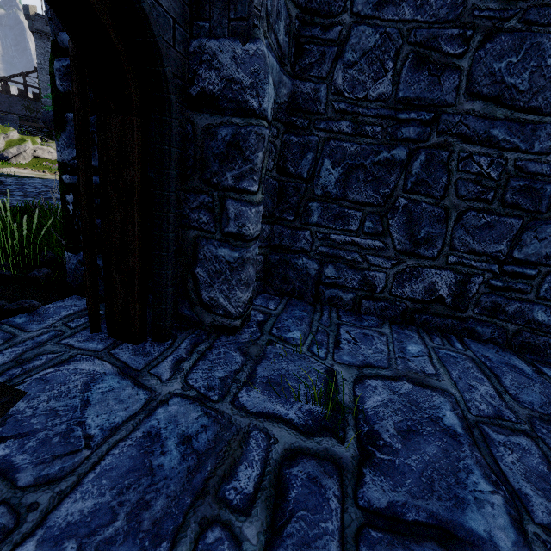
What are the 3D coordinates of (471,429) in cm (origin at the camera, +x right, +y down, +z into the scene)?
(165, 130, 232)

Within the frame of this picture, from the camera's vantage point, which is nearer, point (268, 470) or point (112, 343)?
point (268, 470)

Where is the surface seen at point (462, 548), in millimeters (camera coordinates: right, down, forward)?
(1005, 1467, 1479)

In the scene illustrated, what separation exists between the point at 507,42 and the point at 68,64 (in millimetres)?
4734

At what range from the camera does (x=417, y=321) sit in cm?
415

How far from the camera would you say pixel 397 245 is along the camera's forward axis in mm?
3945

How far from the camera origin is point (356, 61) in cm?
350

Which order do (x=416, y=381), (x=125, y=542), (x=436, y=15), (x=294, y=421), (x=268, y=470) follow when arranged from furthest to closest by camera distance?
(x=436, y=15) > (x=416, y=381) > (x=294, y=421) > (x=268, y=470) > (x=125, y=542)

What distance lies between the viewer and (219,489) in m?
1.59

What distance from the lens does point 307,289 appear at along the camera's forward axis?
4457mm

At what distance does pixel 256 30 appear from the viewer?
2.33 m

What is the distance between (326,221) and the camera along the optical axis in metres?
4.11

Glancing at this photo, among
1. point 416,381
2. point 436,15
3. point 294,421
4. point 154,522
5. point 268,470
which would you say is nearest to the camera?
point 154,522

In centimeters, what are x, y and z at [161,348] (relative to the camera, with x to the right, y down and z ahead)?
(-115, 73, 277)

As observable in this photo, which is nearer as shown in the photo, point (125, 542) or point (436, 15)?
point (125, 542)

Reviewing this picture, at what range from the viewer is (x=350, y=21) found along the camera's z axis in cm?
341

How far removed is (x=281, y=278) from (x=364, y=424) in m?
2.63

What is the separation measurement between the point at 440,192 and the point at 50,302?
5.10 m

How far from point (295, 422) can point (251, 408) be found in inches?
14.1

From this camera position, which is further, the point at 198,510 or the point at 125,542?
the point at 198,510

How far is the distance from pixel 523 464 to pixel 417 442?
0.79 metres

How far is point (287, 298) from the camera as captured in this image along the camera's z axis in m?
4.52

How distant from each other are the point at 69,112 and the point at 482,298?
5.54 meters
